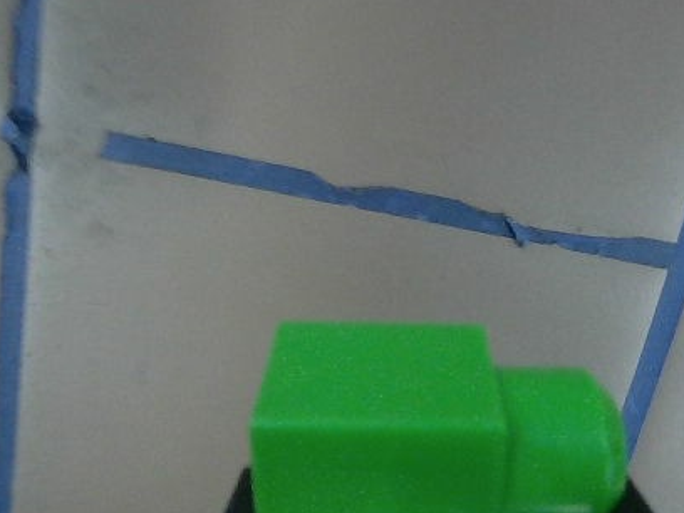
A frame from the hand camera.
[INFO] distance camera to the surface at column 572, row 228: 10.8 inches
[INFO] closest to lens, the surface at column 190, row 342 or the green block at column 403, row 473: the green block at column 403, row 473
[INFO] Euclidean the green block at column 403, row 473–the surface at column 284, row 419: 0.8 inches
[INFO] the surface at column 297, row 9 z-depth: 10.0 inches
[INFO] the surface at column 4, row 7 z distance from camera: 10.2 inches
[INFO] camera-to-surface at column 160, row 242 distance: 11.2 inches
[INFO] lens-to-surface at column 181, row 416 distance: 12.2 inches
